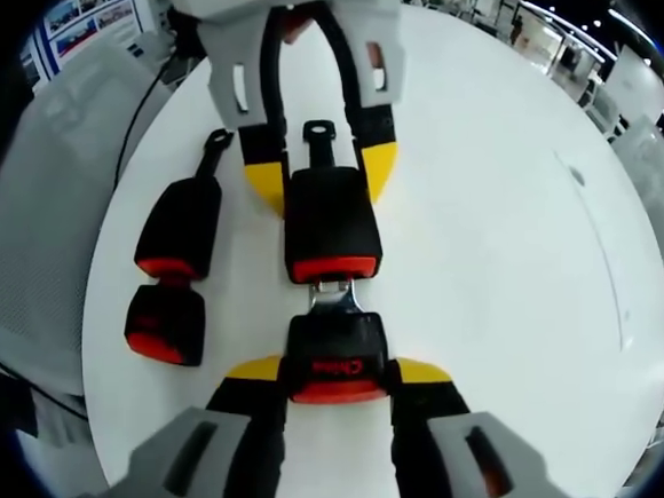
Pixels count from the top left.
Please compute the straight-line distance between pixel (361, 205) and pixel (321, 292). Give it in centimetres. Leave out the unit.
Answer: 5.4
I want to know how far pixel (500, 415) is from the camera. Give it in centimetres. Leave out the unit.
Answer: 10.6
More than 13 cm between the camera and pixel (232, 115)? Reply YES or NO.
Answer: NO.
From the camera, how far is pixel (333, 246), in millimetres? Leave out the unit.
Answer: 124
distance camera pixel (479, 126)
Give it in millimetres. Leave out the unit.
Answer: 226
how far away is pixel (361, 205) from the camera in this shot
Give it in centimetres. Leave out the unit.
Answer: 13.6
